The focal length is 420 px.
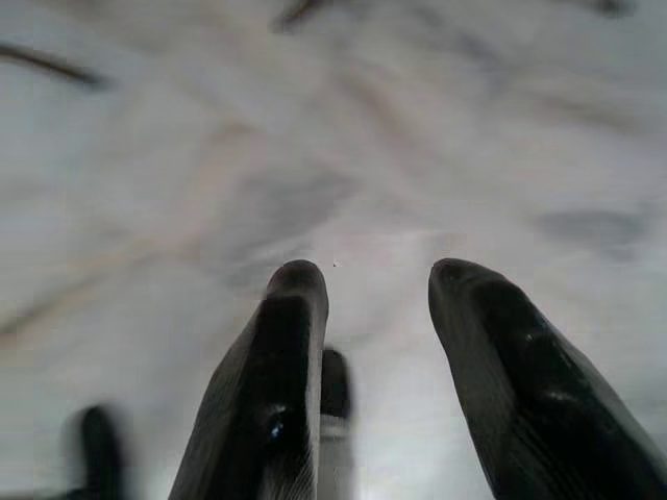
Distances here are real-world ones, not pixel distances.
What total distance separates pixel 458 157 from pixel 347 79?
0.255m

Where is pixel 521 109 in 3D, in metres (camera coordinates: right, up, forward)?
(0.365, 0.258, 0.801)

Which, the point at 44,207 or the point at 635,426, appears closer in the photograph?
the point at 635,426

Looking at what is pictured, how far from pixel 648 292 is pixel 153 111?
97.5cm

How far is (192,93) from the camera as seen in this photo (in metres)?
0.786

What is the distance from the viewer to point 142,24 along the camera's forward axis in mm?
813

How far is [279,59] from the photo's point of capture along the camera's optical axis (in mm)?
797

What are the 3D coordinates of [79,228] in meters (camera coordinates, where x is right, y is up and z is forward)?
(-0.462, 0.028, 0.763)

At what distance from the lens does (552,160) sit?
79.0 cm

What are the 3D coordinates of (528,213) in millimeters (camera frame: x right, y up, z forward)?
(366, 58, 774)

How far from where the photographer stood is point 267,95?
0.784m

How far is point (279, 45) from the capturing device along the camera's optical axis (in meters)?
0.802

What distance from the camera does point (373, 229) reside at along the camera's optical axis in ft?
2.451

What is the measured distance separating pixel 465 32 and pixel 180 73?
1.834ft

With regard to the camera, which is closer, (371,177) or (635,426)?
(635,426)

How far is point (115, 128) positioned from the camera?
2.554 feet

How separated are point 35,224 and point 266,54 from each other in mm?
533

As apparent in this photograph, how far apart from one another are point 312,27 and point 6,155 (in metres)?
0.625

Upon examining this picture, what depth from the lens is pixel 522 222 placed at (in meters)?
0.771

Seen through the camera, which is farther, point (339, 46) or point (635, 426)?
point (339, 46)

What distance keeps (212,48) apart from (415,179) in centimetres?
46.3
